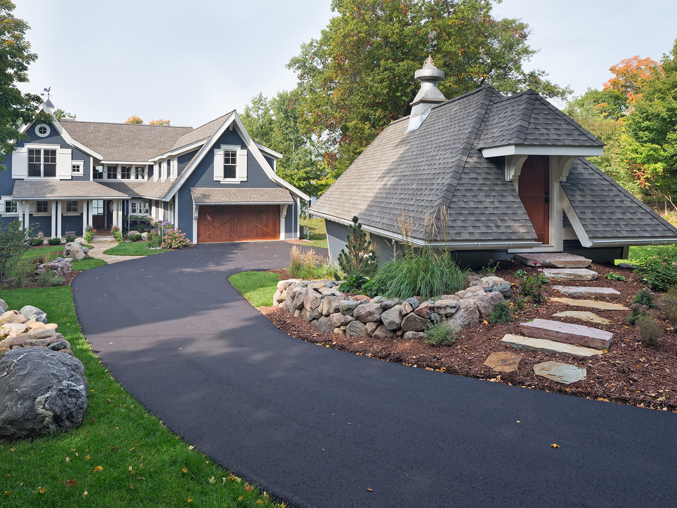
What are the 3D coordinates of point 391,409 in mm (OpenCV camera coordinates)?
(623, 1843, 5581)

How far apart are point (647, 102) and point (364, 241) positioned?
31.3 metres

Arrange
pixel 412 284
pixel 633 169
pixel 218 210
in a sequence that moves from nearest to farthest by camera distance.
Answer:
pixel 412 284 → pixel 218 210 → pixel 633 169

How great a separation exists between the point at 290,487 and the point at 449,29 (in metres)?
23.8

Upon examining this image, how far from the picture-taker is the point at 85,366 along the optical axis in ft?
23.1

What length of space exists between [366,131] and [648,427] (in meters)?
20.5

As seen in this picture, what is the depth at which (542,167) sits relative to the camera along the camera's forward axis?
11.0m

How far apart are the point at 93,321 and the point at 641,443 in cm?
1002

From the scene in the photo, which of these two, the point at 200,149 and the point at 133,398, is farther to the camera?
the point at 200,149

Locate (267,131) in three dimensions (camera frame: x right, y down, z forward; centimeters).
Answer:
(-737, -1276, 4829)

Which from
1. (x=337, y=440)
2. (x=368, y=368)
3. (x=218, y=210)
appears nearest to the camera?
(x=337, y=440)

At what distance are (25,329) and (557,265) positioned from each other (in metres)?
9.86

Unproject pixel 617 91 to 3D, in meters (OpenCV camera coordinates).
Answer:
(26.36, -15.36, 45.06)

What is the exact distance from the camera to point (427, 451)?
4.60m

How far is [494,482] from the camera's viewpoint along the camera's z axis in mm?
4060

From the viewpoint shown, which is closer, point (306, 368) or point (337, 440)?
point (337, 440)

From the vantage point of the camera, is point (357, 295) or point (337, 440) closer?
point (337, 440)

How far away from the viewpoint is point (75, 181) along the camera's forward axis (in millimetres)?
27950

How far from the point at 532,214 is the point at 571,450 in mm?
7321

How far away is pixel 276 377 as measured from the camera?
266 inches

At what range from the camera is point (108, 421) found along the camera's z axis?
5.24m

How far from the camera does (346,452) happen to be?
4591 millimetres

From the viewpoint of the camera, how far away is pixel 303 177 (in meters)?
33.6
